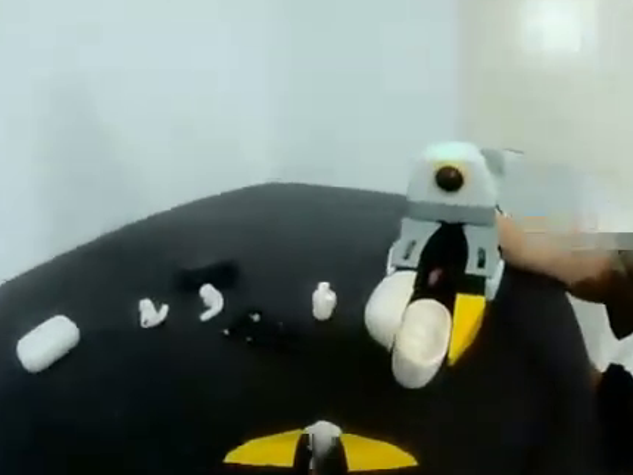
What's the straight distance from the open case seen at x=408, y=328 over to the earbud seen at x=321, y=441? ~8.4 cm
From this vantage point, how far off is the earbud seen at x=321, y=441? ~9.9 cm
Point x=529, y=175 and point x=199, y=355: which one is nearer to the camera? Point x=199, y=355
what's the real distance point x=311, y=365 to point x=199, y=355 ~7.4 cm
Looking at this photo, what's the depth of the open case seen at x=408, y=328? ~16.1 cm
When you look at this picture and think about how far things are from the camera, which would you say is nearer, point x=367, y=449 or point x=228, y=394? Point x=367, y=449
